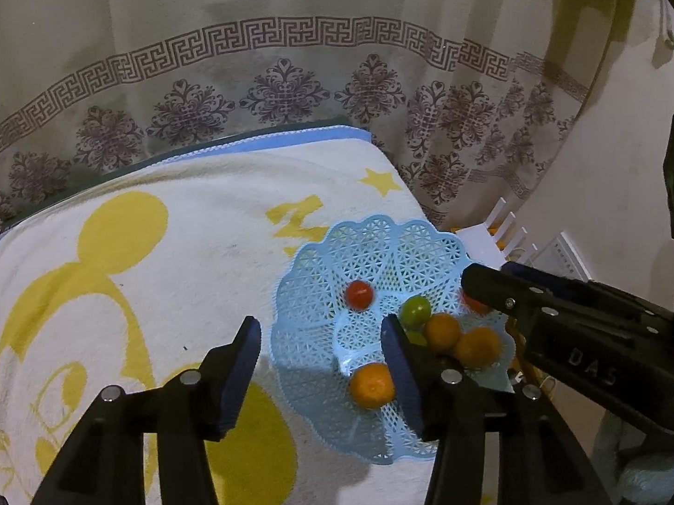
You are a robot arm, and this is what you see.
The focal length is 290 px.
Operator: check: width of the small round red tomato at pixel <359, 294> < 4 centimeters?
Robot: yes
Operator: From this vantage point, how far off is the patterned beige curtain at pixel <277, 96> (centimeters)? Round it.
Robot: 41 centimeters
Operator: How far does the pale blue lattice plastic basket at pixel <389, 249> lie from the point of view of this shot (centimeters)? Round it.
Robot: 28 centimeters
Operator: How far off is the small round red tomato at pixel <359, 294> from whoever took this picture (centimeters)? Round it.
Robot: 26 centimeters
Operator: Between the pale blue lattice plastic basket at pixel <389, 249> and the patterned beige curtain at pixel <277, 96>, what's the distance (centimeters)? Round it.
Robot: 31 centimeters
